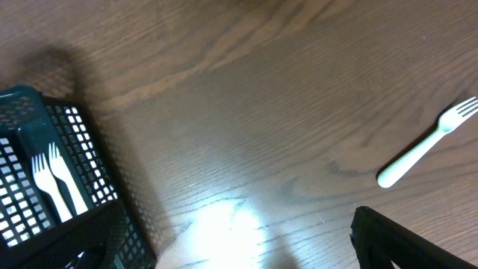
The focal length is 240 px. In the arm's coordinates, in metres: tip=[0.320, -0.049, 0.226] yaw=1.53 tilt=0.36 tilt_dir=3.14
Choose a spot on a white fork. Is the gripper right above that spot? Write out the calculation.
White fork: at (60, 170)
Spot straight below the gripper: (239, 146)
Gap right in the picture ≈ -0.246 m
Gap up in the picture ≈ -0.036 m
Picture right, in the arm's axes = (cos(yaw), sin(yaw)) = (cos(1.53), sin(1.53)) = (0.041, 0.999)
Picture up, in the arm's axes = (-sin(yaw), cos(yaw)) = (-0.999, 0.041)
Move = gap right * picture right + gap up * picture up = -0.246 * (0.041, 0.999) + (-0.036) * (-0.999, 0.041) = (0.026, -0.247) m
New position = tip + move = (0.320, -0.049) + (0.026, -0.247) = (0.346, -0.296) m
Distance to move = sqrt(0.026^2 + (-0.247)^2) = 0.248 m
Lined up (within 0.02 m)? 0.248 >= 0.02, so no
